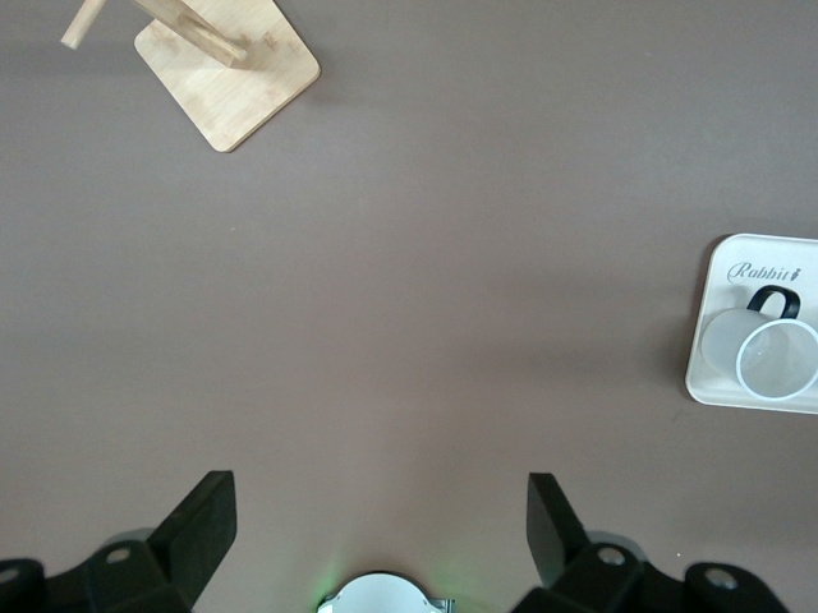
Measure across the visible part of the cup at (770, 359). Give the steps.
Physical size ≈ 11.3 cm
Opposite edges: (739, 309), (794, 397)
Size in pixels = √((794 − 739)² + (397 − 309)²) = 104 px
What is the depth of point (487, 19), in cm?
56.4
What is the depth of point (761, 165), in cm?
58.7
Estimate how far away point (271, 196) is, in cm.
61.1
